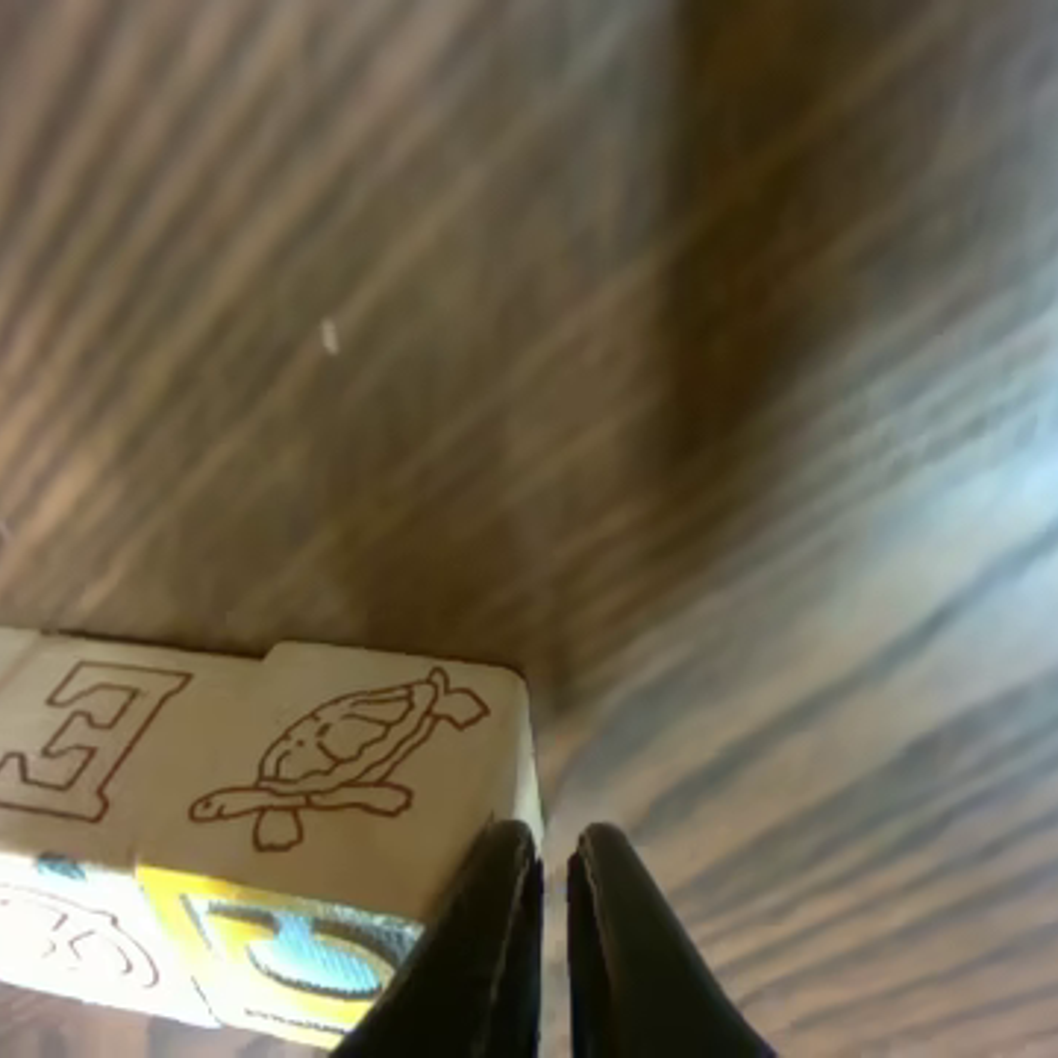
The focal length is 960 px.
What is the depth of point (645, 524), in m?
0.088
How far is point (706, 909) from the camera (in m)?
0.120
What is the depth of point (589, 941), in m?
0.075
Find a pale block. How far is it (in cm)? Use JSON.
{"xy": [336, 792], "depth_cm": 9.4}
